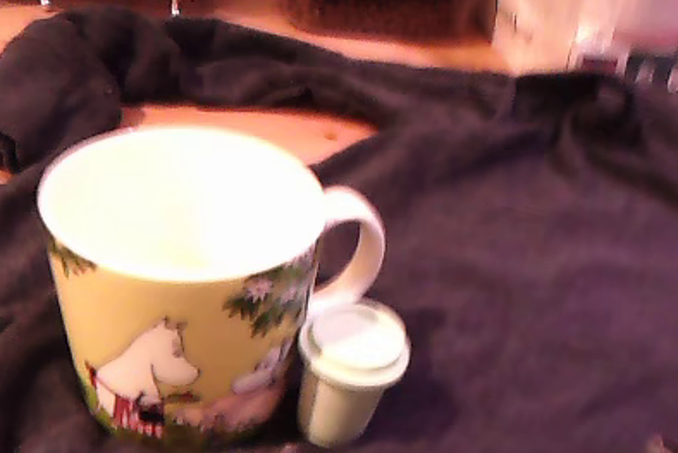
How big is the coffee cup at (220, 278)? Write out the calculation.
Physical size ~ 11.3 cm
Edges: (62, 312), (385, 243)
Size in pixels = sqrt((385 - 62)**2 + (312 - 243)**2) = 330 px
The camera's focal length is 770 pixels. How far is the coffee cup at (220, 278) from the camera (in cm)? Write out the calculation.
Depth = focal length * physical size / size in pixels = 770 * 11.3 / 330 = 26.4 cm
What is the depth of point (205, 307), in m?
0.22
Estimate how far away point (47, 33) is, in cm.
40.8
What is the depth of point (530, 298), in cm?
35.8
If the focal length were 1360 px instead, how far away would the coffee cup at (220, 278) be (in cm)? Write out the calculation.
Depth = focal length * physical size / size in pixels = 1360 * 11.3 / 330 = 46.6 cm
